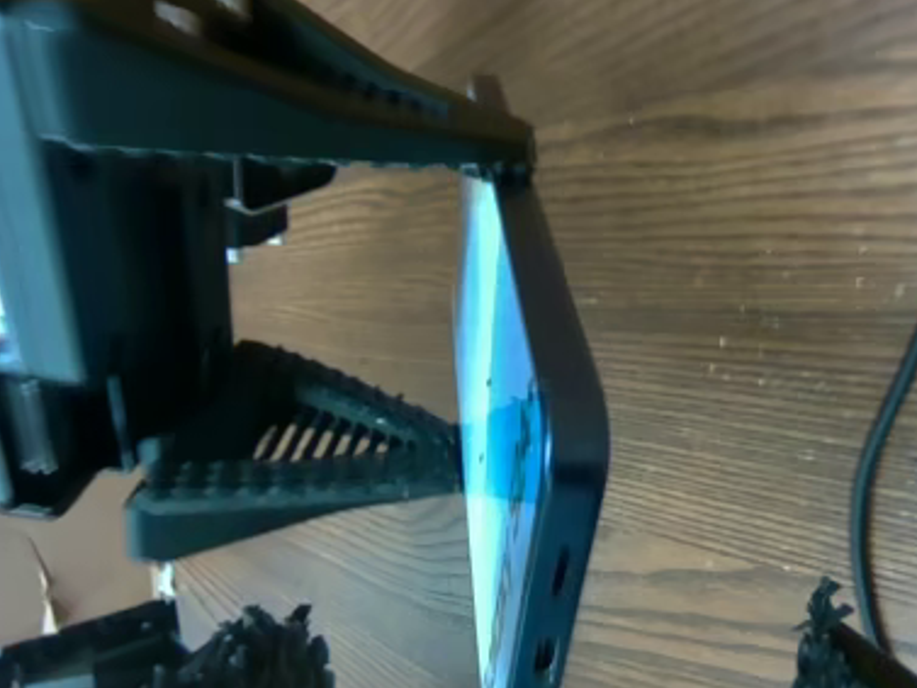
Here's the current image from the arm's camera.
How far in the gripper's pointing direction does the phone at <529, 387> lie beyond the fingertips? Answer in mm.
Something like 18 millimetres.
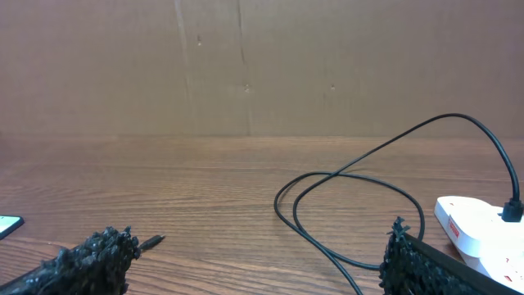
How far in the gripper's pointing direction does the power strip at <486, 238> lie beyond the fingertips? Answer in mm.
Something like 125 millimetres.
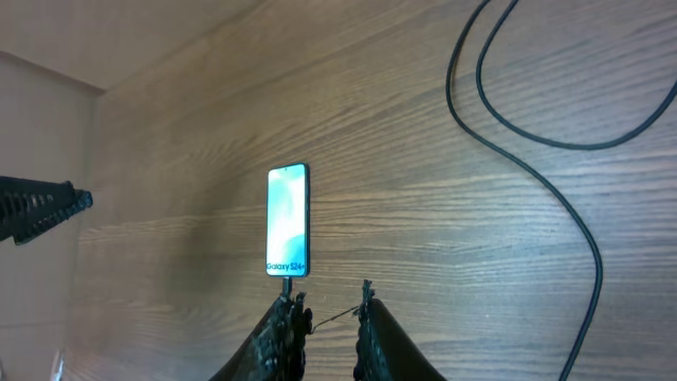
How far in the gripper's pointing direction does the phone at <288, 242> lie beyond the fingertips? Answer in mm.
Something like 336 millimetres.
